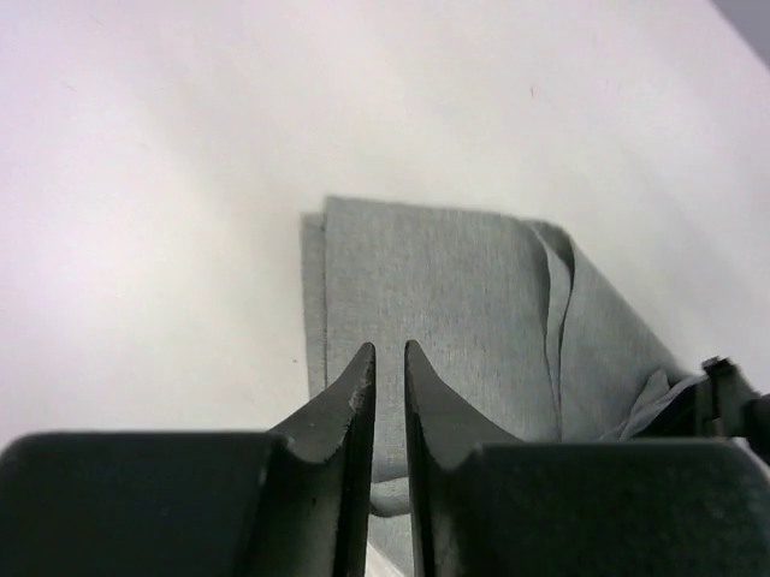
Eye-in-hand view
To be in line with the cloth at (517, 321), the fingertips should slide 9.7 centimeters right.
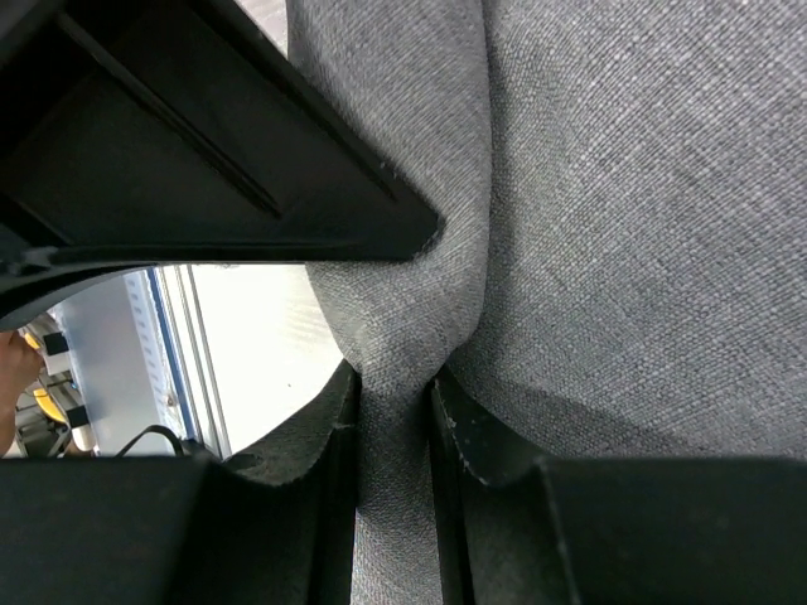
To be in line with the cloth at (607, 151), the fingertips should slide 4.3 centimeters right.
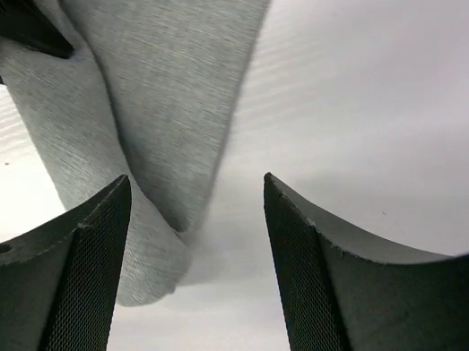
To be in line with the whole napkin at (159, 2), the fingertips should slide 1.9 centimeters left.
